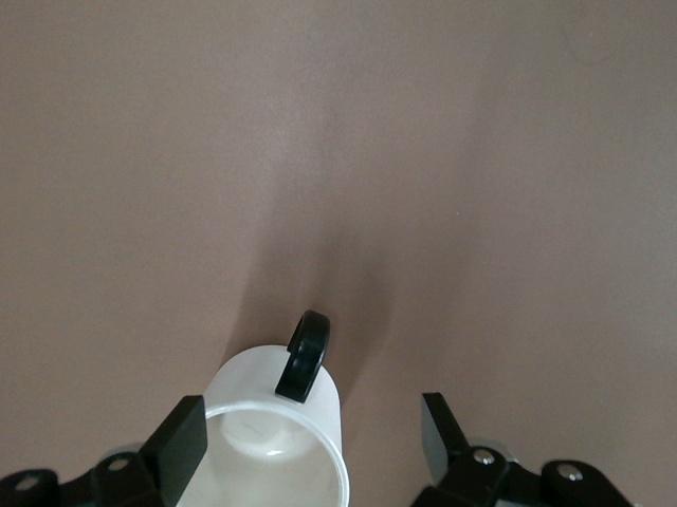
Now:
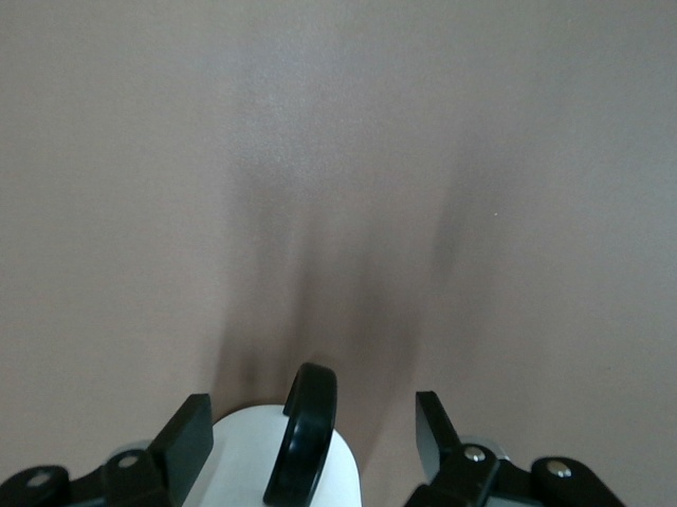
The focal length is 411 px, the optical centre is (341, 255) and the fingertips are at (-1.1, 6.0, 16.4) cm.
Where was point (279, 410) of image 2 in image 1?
[284, 348]
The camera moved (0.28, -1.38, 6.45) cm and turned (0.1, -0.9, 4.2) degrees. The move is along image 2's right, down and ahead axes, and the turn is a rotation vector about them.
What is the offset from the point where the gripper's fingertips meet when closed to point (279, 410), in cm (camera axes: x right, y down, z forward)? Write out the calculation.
Match in image 1: (284, 348)
Lens distortion: small
Without the rotation = (284, 348) rotated by (-0.1, 0.9, -4.2) degrees = (298, 352)
Parallax in y = 352 − 410 = -58 px
Pixels from centre = 352 − 255 = 97 px
Depth = (focal length × move down − pixels from centre × move ahead) ÷ parallax = (411 × (-1.38) − 97 × 6.45) ÷ (-58) = (-567.18 − 625.65) ÷ (-58) = -1192.83 ÷ (-58) = 20.6 cm
Right of the camera = (x − centre x) × depth ÷ focal length = (279 − 341) × 20.6 ÷ 411 = -3.1 cm
Down from the camera = (y − centre y) × depth ÷ focal length = (410 − 255) × 20.6 ÷ 411 = 7.8 cm
From the fingertips = (right, down, depth) − fingertips = (-3.1, 7.8, 20.6) − (-1.1, 6.0, 16.4) = (-2.0, 1.8, 4.2) cm
Between the fingers? no
